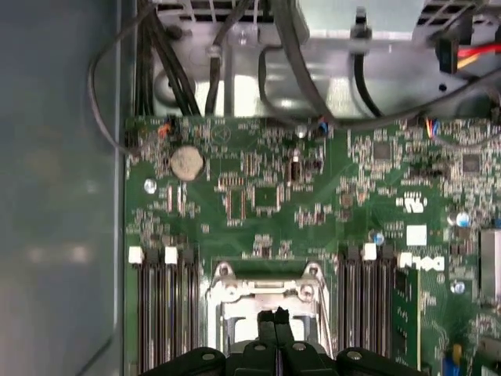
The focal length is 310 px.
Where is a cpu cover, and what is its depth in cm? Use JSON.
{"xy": [262, 292], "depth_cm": 18.8}
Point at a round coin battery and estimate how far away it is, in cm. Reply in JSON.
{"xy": [186, 162], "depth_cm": 18.8}
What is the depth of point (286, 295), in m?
0.187
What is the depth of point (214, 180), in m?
0.195
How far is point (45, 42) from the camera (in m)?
0.120
